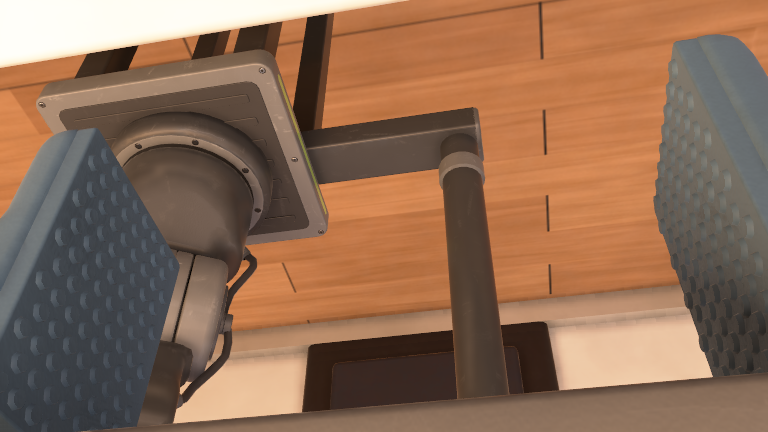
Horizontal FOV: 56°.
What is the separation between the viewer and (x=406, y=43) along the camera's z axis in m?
1.557

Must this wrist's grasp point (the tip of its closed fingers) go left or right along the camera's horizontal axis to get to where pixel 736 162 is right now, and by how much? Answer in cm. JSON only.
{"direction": "right", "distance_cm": 4.3}

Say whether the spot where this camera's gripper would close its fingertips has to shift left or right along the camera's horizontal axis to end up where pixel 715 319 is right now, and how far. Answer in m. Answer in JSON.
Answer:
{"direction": "right", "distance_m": 0.048}

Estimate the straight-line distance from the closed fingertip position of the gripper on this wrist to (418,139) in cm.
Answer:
47.6

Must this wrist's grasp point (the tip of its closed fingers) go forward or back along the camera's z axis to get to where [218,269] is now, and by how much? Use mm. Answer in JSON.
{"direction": "forward", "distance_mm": 364}

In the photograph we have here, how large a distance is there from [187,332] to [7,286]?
1.252ft

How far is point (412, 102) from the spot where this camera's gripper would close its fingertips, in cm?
156.0

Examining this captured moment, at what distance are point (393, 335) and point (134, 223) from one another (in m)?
2.099

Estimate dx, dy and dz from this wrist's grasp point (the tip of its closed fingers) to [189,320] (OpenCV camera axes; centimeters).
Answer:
(-12.7, 7.6, 33.7)

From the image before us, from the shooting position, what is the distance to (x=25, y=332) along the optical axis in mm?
98

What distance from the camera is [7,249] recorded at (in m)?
0.104

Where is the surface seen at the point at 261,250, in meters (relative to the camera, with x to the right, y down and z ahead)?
(-0.347, 0.098, 2.043)

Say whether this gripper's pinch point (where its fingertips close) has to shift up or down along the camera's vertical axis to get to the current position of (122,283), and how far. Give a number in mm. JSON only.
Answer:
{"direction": "down", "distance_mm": 20}

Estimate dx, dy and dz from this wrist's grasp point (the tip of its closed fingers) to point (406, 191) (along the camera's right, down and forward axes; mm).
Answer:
(57, -55, 1742)

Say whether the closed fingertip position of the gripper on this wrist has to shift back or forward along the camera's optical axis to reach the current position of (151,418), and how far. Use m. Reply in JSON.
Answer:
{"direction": "forward", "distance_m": 0.270}

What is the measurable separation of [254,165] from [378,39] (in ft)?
3.434

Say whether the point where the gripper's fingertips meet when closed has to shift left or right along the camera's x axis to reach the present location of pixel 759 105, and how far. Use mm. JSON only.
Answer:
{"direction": "right", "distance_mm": 49}

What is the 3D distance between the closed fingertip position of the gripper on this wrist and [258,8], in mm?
371

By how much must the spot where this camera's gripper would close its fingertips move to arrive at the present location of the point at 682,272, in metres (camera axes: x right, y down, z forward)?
(0.048, 0.018, -0.012)

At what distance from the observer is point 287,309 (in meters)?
2.240
